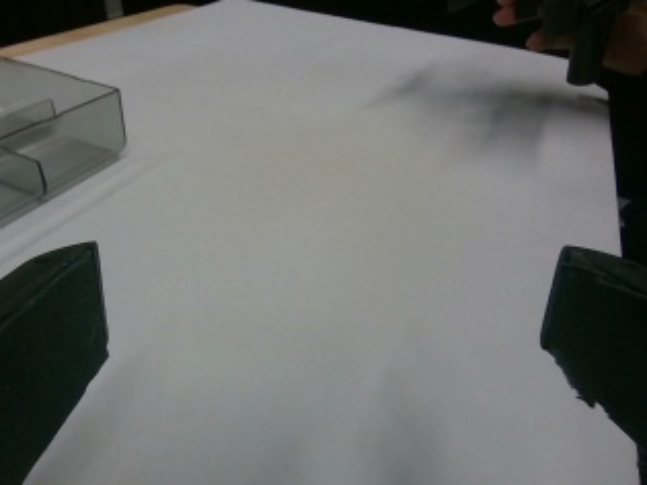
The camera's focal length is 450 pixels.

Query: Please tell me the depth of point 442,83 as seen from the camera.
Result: Roughly 438 mm.
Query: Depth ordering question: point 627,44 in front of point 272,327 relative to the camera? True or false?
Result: false
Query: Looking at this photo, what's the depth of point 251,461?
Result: It's about 141 mm away.
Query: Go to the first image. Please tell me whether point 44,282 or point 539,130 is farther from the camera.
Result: Point 539,130 is more distant.
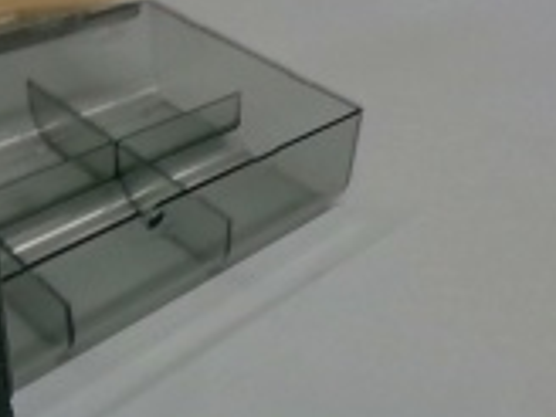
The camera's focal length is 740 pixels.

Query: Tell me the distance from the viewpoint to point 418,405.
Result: 214 mm, roughly.
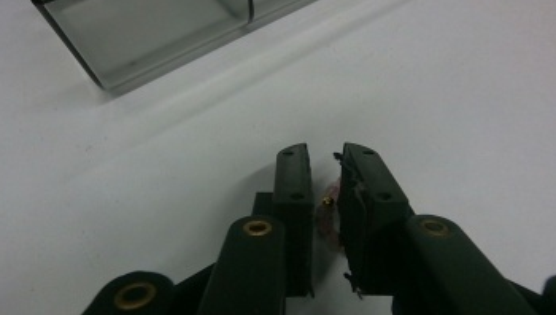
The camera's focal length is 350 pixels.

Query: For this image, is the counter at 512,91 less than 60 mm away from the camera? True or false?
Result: false
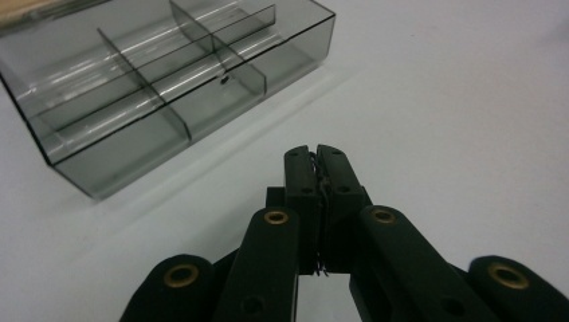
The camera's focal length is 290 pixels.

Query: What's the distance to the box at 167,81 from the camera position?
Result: Estimated at 209 mm.
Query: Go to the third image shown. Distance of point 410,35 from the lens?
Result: Maybe 147 mm.
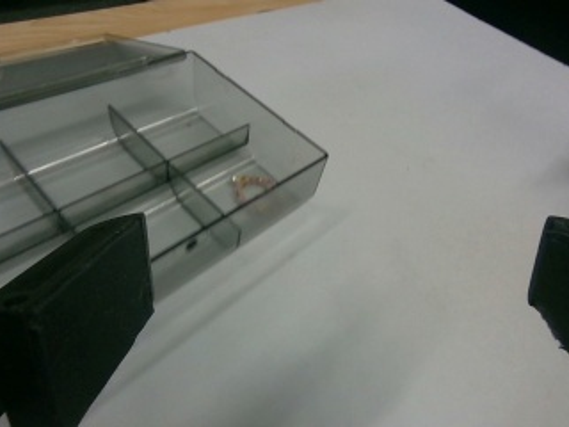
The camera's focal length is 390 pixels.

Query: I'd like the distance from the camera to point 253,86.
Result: Depth: 322 mm.
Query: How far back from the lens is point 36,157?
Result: Point 36,157 sits about 226 mm away.
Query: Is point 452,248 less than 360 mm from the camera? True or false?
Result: true
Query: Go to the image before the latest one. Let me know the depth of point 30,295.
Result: I'd estimate 140 mm.
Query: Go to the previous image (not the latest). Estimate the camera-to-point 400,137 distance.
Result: Point 400,137 sits about 196 mm away.
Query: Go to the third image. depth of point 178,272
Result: 104 mm or so.
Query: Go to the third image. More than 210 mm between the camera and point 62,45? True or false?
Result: false
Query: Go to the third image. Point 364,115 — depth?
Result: It's roughly 129 mm from the lens.
